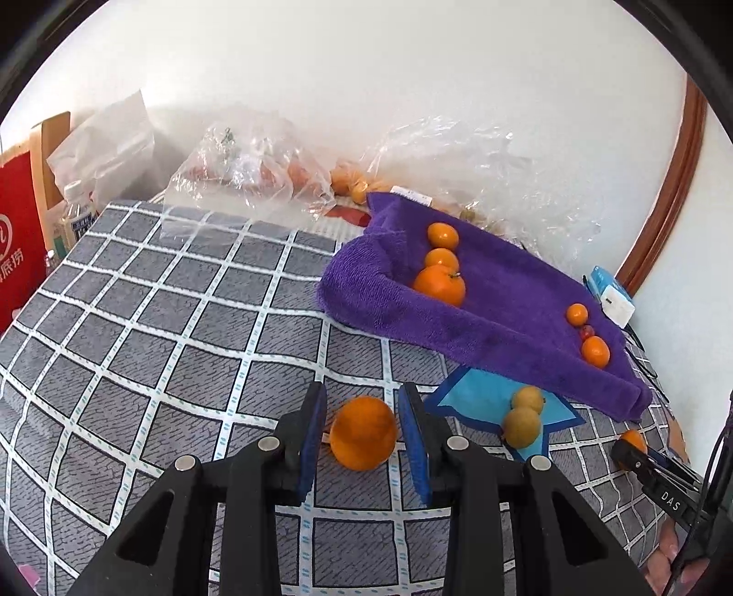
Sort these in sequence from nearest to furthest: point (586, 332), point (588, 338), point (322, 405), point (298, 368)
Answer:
point (322, 405)
point (298, 368)
point (588, 338)
point (586, 332)

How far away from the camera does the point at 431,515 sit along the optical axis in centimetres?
11.0

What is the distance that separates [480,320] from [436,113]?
14.89 inches

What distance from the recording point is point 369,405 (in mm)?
112

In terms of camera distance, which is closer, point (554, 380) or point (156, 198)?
point (554, 380)

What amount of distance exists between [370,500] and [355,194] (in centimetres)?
35.8

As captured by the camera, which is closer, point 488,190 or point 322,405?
point 322,405

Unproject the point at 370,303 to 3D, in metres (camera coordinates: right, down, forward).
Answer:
(0.006, -0.009, 0.179)

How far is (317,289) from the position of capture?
18.5cm

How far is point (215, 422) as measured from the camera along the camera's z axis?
11.7cm

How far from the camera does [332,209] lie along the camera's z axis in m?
0.328

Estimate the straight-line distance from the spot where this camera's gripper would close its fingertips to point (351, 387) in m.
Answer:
0.026

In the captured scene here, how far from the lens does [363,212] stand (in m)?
0.346

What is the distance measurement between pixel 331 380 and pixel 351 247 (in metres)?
0.087

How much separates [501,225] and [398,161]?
0.581ft

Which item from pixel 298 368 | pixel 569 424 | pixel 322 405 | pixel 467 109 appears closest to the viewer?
pixel 322 405

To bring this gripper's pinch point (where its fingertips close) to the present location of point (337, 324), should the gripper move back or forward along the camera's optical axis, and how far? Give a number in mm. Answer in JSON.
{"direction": "forward", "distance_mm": 54}

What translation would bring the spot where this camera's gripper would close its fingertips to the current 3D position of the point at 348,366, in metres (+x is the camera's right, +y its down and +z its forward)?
(-0.008, -0.006, 0.035)

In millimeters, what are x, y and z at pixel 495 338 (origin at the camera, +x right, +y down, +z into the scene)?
(91, 13, 177)

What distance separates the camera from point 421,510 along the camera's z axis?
11.2cm

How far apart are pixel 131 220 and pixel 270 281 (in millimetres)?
163

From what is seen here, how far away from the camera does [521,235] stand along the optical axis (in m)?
0.364

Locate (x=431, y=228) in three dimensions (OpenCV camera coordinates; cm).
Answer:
(8.1, -10.5, 30.8)

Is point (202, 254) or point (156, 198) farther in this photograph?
point (156, 198)

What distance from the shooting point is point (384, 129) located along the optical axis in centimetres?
37.7

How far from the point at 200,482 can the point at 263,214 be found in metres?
0.239

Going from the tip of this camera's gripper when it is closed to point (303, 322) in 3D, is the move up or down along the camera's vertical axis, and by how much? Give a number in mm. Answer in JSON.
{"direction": "up", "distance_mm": 32}
